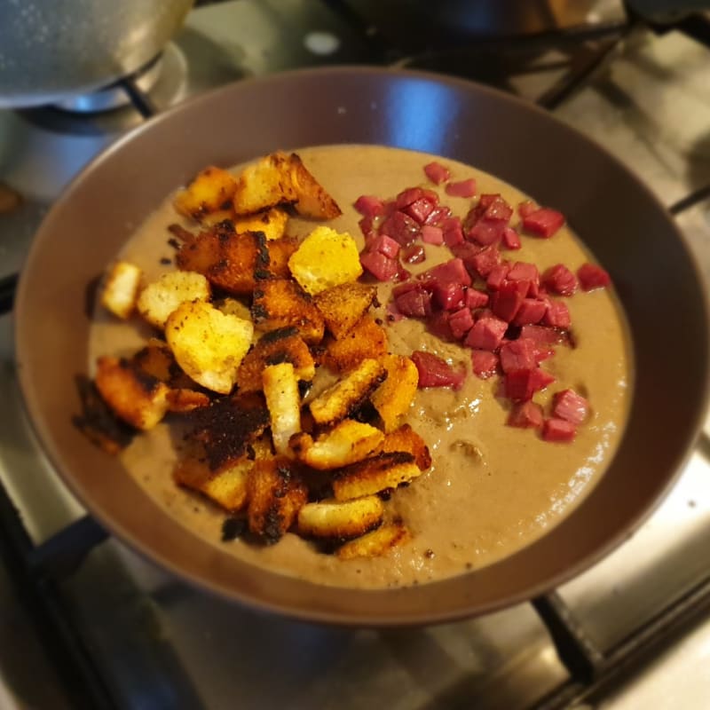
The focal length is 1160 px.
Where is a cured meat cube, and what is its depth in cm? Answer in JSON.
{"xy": [437, 371], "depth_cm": 38.8}
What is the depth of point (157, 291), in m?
0.39
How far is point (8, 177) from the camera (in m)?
0.46
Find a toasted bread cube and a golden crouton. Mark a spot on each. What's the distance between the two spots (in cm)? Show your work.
Toasted bread cube: at (209, 343), depth ≈ 37.2 cm
Golden crouton: at (282, 403), depth ≈ 36.3 cm
Offset across the image ≈ 3.1 cm
Depth offset = 37.2 - 36.3 = 0.9 cm
Total distance = √(offset across the image² + depth offset²) = √(3.1² + 0.9²) = 3.2 cm
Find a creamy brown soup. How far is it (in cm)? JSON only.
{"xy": [453, 425], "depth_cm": 38.3}
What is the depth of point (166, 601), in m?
0.39
